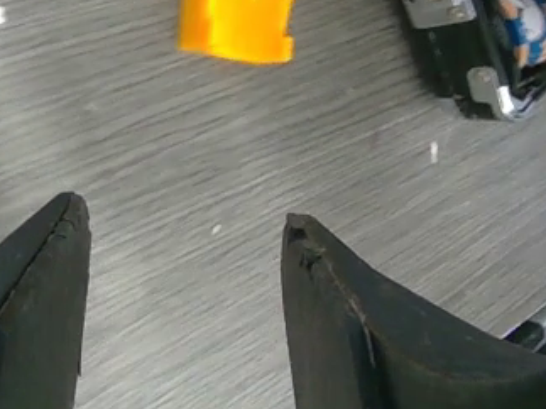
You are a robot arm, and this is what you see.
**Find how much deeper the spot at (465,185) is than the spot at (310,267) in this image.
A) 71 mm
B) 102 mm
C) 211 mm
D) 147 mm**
C) 211 mm

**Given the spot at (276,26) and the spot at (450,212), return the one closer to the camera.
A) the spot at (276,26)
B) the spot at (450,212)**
A) the spot at (276,26)

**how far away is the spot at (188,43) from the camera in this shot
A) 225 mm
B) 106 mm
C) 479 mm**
A) 225 mm

